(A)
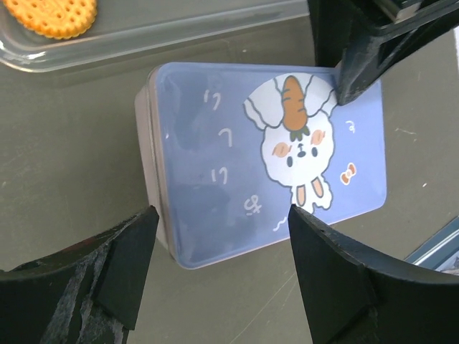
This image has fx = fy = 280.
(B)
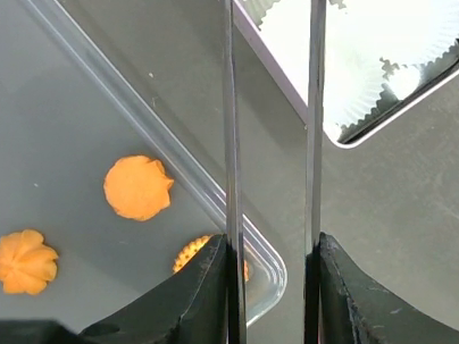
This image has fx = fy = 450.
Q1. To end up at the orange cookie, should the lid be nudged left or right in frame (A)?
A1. left

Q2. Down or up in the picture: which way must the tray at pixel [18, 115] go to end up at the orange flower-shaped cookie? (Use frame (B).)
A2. down

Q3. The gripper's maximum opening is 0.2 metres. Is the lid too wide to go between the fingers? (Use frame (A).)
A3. no

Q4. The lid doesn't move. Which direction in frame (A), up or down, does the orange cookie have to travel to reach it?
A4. down

